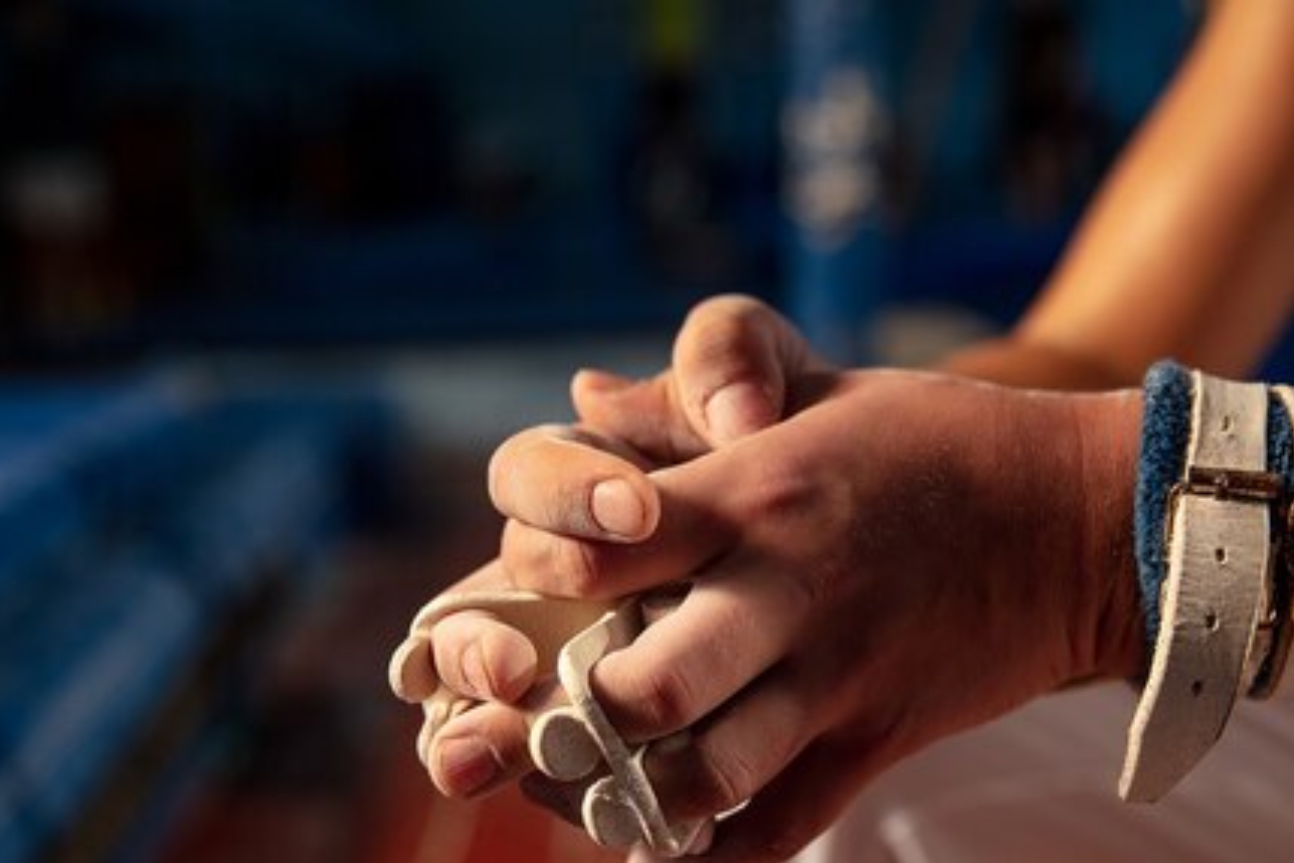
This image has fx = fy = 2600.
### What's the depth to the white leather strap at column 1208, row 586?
About 527 mm

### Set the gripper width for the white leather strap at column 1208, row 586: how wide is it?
About 21 mm

